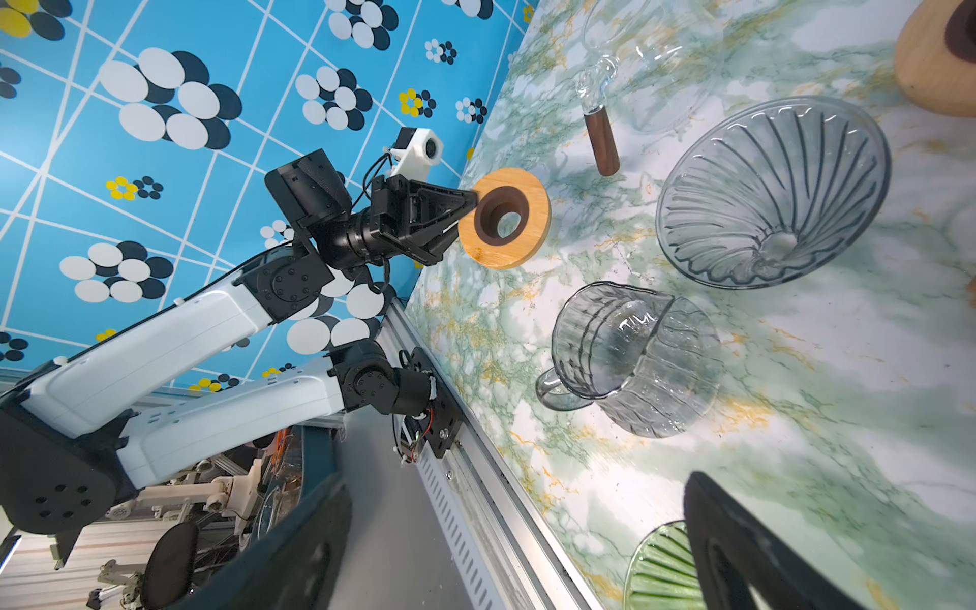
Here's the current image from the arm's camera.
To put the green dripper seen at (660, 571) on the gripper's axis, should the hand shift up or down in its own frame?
down

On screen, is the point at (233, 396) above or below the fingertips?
above

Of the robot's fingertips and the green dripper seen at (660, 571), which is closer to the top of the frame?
the robot's fingertips

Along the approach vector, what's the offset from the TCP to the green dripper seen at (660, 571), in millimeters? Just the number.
42

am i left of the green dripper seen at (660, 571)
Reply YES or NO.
YES

